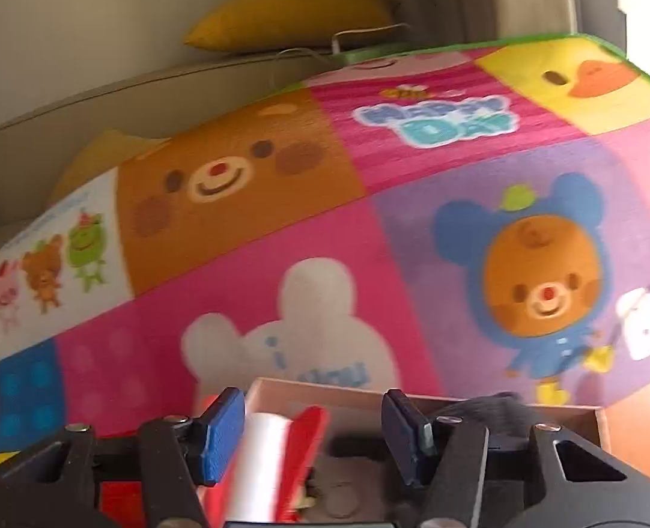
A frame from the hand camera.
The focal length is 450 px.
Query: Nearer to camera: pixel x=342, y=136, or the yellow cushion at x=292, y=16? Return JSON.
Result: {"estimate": "pixel x=342, y=136"}
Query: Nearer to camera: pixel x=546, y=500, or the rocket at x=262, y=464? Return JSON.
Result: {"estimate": "pixel x=546, y=500"}
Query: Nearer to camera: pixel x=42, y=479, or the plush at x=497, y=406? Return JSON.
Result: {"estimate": "pixel x=42, y=479"}
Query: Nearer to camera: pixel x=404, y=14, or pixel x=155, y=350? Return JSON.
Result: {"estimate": "pixel x=155, y=350"}
